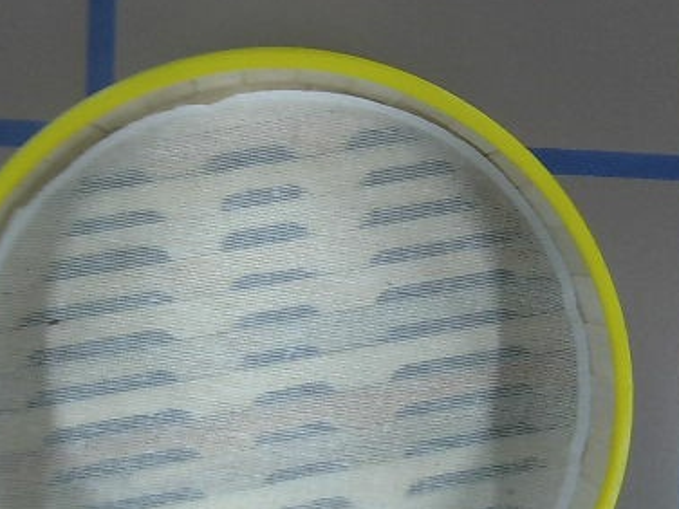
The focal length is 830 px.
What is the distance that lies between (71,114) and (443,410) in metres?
0.163

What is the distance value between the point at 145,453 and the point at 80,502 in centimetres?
2.8

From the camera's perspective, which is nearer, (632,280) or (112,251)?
(112,251)

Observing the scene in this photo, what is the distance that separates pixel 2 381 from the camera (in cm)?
28.4

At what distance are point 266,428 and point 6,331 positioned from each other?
9.5 centimetres

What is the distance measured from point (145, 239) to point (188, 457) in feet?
0.256

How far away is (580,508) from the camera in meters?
0.285

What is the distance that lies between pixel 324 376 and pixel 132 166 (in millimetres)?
99

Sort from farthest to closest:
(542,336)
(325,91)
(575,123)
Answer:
1. (575,123)
2. (542,336)
3. (325,91)

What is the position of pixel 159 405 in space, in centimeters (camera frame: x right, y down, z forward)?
(-6.3, 5.3, 29.0)

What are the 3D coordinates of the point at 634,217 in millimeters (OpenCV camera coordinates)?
(116, -14, 329)

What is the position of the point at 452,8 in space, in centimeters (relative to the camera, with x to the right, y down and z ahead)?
(4.3, -9.4, 32.1)

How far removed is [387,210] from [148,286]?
8.8 cm

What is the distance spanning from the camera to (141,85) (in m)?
0.258

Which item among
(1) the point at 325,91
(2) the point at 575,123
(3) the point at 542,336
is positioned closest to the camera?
(1) the point at 325,91

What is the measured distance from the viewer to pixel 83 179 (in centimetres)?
28.4

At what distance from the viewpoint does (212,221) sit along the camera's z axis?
0.292 metres

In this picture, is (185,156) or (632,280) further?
(632,280)

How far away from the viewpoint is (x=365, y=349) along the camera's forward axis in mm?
299

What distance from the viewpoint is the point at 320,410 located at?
0.976ft

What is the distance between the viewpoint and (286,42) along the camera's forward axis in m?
0.317

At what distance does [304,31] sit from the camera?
317mm
